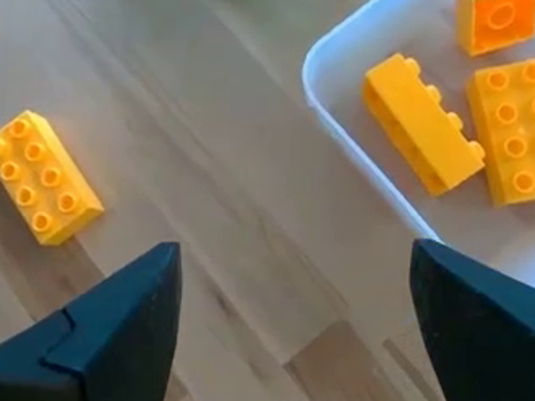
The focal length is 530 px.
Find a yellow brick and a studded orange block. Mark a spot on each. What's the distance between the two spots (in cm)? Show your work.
Yellow brick: at (530, 172), depth ≈ 23.3 cm
Studded orange block: at (38, 171), depth ≈ 26.7 cm
Offset in the image plane ≈ 23.3 cm
Depth offset = 26.7 - 23.3 = 3.4 cm
Distance = sqrt(offset in the image plane^2 + depth offset^2) = sqrt(23.3^2 + 3.4^2) = 23.5 cm
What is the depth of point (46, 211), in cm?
26.2
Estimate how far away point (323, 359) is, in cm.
25.4
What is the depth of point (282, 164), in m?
0.273
